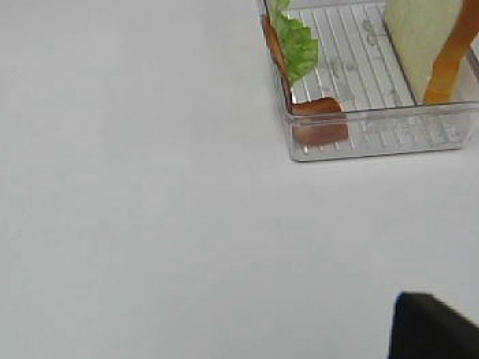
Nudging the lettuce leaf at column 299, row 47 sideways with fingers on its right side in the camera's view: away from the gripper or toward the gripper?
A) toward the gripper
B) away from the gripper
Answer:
A
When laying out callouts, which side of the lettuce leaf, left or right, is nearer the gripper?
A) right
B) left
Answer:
B
